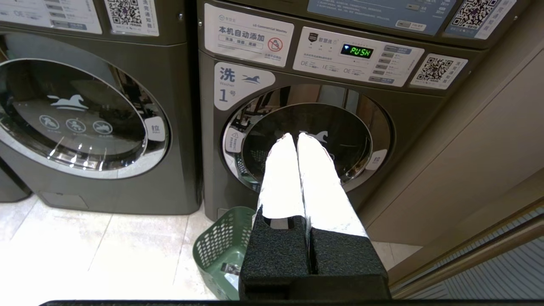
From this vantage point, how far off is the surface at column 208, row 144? approximately 89.9 centimeters
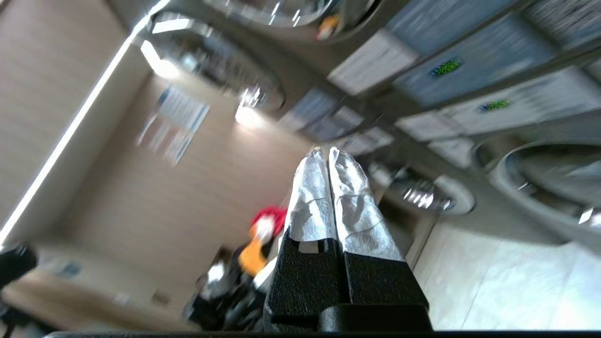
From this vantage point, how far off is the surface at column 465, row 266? approximately 161.2 centimeters
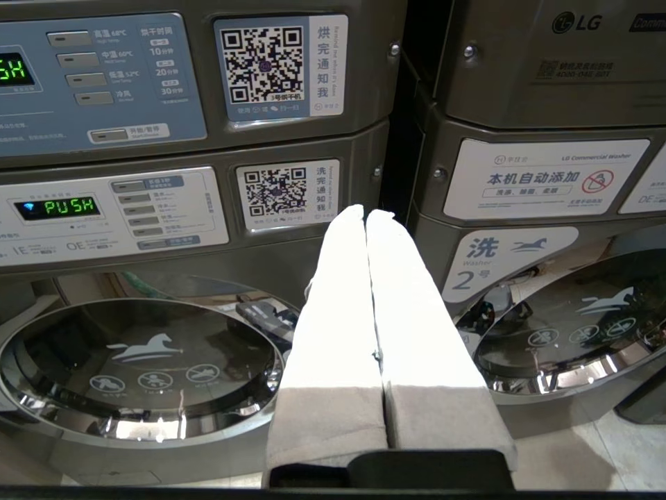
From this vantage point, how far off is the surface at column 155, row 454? approximately 95.1 centimeters
